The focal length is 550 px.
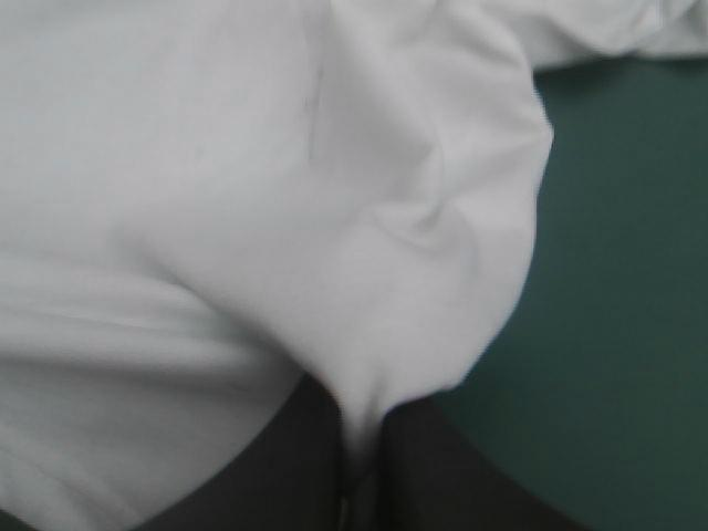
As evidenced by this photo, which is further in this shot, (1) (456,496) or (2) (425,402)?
(2) (425,402)

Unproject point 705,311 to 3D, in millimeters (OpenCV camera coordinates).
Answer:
(130, 26, 203)

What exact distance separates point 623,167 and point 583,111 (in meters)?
0.027

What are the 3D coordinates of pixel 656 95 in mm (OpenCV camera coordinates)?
(120, -57, 218)

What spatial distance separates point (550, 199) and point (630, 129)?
42 millimetres

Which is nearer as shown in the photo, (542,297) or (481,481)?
(481,481)

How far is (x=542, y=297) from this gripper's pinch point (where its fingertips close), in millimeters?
111

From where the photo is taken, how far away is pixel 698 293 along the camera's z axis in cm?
20.4

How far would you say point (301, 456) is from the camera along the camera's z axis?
7.6cm

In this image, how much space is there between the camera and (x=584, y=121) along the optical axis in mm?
219

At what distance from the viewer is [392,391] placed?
9.6 centimetres

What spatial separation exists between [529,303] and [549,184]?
1.88 inches

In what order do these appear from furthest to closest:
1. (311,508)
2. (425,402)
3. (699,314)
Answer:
1. (699,314)
2. (425,402)
3. (311,508)

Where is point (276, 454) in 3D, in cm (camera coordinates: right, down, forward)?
(-1.1, 3.0, 7.7)

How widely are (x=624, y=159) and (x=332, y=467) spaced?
0.186 metres

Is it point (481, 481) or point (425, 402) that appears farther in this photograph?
point (425, 402)

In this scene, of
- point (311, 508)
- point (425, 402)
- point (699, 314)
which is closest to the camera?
point (311, 508)

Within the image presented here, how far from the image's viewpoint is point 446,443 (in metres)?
0.081

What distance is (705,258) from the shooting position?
207 millimetres

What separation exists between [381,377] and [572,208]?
0.143 m

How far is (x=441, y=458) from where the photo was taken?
76 millimetres

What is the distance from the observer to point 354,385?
0.326 feet

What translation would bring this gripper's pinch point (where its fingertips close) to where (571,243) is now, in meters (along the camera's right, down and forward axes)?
(0.083, -0.031, 0.088)

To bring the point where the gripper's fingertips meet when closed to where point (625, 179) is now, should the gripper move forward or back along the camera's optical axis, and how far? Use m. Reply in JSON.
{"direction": "forward", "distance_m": 0.091}

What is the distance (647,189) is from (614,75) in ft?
0.158

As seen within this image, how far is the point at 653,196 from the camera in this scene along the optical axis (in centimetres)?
21.2
